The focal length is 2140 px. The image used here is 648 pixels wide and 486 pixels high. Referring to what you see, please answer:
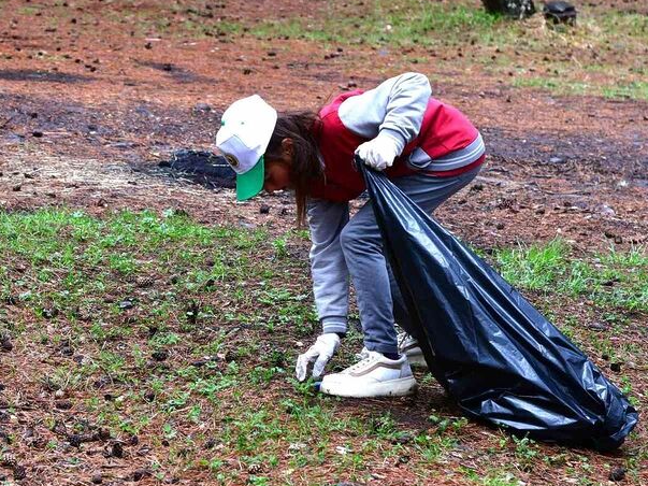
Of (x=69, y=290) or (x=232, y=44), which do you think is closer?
(x=69, y=290)

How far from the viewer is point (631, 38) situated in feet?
91.2

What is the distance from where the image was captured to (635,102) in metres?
21.4

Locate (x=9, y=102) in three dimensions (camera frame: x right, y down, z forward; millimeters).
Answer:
(-2506, -1116, 17074)

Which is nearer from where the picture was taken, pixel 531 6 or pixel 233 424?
pixel 233 424

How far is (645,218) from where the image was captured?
1387cm

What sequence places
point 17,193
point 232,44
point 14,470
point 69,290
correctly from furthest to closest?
point 232,44 > point 17,193 > point 69,290 > point 14,470

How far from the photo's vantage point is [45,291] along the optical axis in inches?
393

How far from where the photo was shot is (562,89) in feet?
73.6

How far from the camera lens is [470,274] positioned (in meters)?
7.81

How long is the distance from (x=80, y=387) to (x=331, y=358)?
3.95 feet

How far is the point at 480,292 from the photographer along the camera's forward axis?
774cm

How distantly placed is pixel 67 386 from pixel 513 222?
5.50 m

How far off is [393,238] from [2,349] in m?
2.03

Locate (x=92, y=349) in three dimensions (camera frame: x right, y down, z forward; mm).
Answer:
(-976, 452, 9051)

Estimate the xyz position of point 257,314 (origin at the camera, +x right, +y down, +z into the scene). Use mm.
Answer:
(-310, 333, 9982)

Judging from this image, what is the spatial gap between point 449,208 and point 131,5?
14.3 m

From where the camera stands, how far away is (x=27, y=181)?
530 inches

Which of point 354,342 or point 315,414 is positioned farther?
point 354,342

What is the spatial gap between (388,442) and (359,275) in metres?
0.70

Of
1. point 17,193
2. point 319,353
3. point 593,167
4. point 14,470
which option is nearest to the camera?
point 14,470

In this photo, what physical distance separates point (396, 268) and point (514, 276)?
11.4 feet

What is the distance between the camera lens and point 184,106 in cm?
1831
